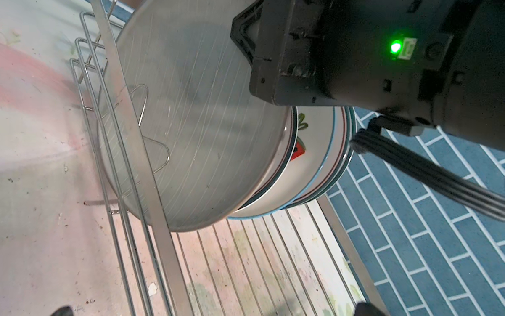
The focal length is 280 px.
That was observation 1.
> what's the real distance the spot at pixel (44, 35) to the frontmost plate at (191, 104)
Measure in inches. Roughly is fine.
9 in
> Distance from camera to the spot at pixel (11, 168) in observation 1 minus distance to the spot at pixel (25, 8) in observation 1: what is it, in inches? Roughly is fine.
-3 in
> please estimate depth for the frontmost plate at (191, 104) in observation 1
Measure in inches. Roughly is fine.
9 in
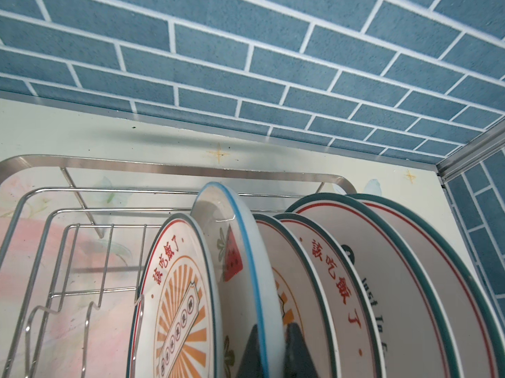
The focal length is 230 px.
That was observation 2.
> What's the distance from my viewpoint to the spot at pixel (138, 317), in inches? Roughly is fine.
9 in
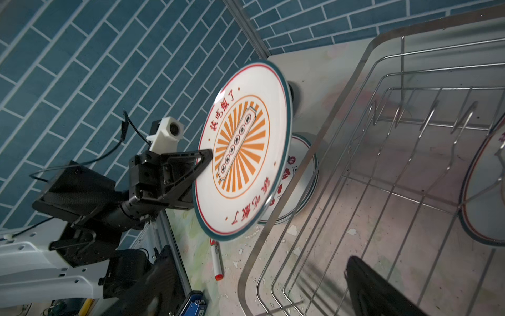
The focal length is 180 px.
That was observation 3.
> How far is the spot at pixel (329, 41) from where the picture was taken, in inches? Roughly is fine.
21 in
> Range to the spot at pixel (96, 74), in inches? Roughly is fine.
20 in
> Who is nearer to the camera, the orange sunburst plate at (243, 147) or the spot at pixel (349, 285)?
the spot at pixel (349, 285)
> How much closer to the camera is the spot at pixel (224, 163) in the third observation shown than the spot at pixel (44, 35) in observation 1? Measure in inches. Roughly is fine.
4 in
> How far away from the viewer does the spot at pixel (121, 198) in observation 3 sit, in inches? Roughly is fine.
10 in
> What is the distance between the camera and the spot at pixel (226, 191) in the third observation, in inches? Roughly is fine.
8 in
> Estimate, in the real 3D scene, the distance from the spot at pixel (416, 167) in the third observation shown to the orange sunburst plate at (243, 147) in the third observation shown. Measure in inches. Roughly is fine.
10 in
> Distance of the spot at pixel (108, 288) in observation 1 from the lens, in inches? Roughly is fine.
9 in
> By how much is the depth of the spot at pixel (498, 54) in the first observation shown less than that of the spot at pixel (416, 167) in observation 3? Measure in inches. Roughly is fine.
7 in
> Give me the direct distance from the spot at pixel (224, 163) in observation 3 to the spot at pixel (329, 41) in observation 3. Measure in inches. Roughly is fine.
22 in
